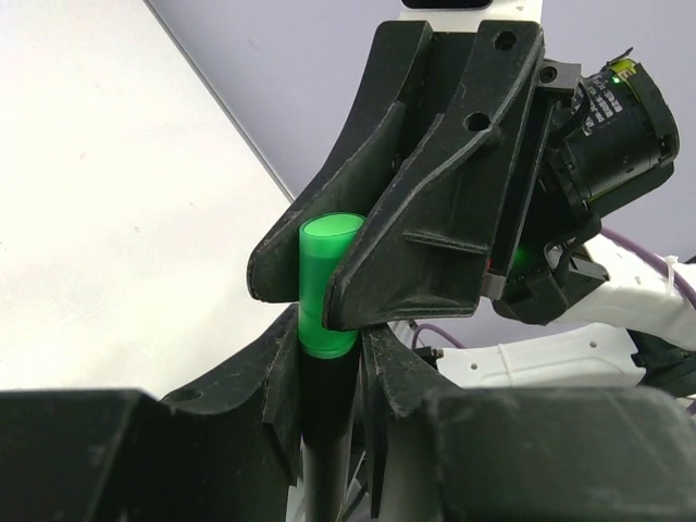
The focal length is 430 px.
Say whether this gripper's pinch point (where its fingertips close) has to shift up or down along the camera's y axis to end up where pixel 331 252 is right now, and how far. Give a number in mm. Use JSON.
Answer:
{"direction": "up", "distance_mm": 20}

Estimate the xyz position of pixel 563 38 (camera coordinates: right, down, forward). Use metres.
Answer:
(0.282, -0.303, 0.558)

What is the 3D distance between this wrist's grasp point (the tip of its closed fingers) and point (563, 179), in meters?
0.139

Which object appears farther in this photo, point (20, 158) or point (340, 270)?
point (20, 158)

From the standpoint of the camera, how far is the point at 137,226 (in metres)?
0.436

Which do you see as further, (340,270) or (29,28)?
(29,28)

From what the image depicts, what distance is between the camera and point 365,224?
11.7 centimetres

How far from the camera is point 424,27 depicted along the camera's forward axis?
0.155 m

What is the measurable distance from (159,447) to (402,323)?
727 millimetres

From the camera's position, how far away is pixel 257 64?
2.289 ft

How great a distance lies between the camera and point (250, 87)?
2.343ft

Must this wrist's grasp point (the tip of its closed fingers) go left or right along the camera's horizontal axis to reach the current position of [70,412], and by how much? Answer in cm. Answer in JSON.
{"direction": "left", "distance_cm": 1.7}

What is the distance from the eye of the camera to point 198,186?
537mm

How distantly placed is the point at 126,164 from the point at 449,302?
0.442 meters

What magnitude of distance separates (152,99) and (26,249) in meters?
0.292

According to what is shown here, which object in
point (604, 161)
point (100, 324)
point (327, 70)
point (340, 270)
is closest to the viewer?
point (340, 270)

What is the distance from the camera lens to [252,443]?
2.81 inches

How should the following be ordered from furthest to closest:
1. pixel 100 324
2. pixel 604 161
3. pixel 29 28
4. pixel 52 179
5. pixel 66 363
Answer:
1. pixel 29 28
2. pixel 52 179
3. pixel 100 324
4. pixel 66 363
5. pixel 604 161

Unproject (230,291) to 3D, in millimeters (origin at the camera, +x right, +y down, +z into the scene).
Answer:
(-140, 29, 490)

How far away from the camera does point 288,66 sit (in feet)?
2.239

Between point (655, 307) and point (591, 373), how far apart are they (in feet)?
0.337

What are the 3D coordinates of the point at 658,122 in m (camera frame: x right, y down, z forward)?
(0.139, -0.066, 0.191)

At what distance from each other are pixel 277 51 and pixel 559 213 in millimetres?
600

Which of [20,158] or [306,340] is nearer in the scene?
[306,340]

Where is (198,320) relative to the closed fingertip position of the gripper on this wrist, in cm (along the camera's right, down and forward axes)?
(-15.1, 3.8, 28.7)

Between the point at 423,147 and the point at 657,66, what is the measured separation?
1.954 ft

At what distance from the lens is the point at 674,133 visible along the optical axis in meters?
0.191
